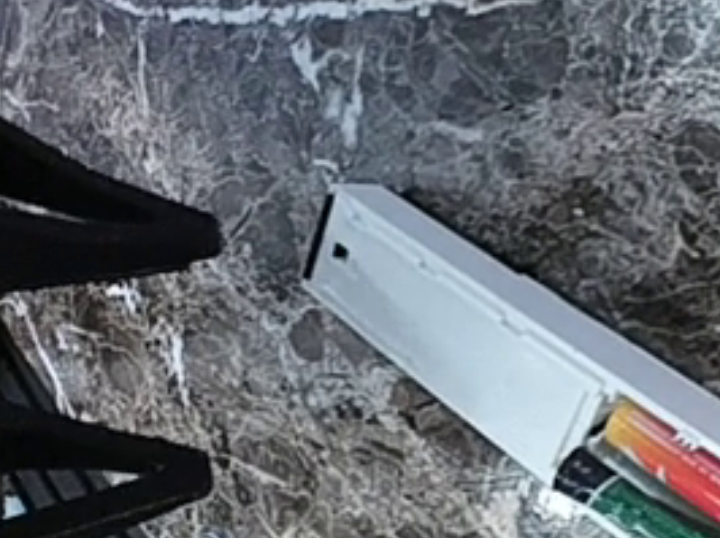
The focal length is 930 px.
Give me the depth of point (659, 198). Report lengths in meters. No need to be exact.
Around 0.19 meters.
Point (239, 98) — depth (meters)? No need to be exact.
I'd estimate 0.30 meters.
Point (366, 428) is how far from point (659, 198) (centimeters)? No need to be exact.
~11 centimeters
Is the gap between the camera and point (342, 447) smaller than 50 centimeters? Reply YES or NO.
YES.
